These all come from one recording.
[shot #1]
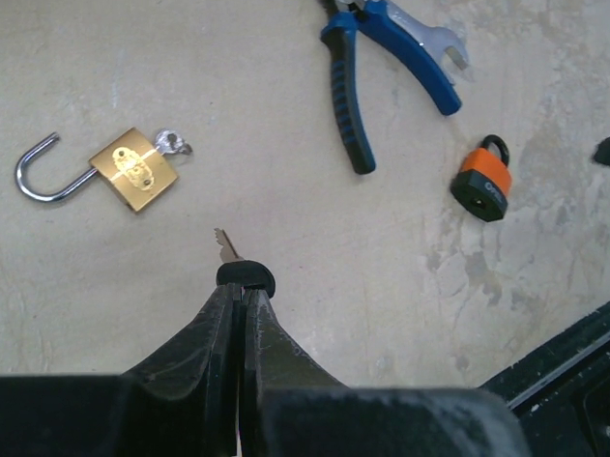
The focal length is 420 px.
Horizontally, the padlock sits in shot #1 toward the right.
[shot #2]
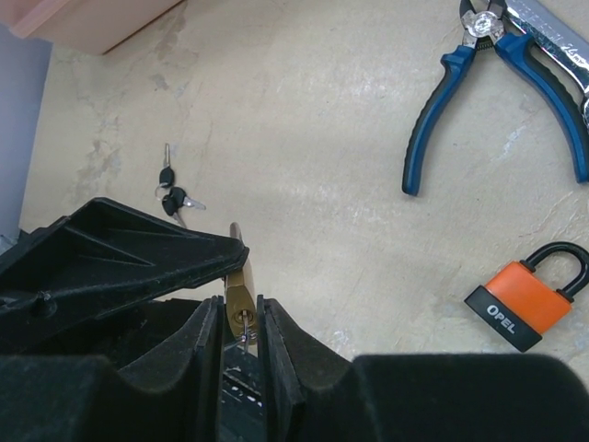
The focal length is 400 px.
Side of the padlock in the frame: right.
